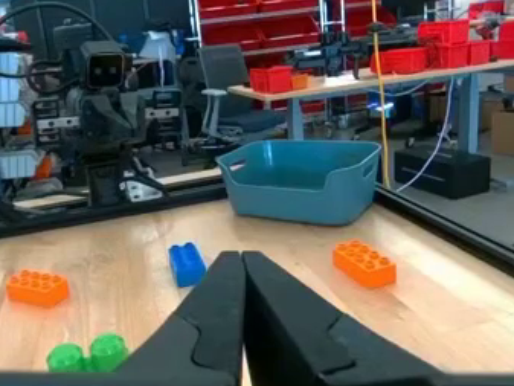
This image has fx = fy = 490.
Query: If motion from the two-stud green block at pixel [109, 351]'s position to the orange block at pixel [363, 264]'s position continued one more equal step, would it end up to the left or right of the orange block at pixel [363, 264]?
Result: right
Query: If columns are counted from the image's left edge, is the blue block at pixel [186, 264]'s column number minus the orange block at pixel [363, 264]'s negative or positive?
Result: negative
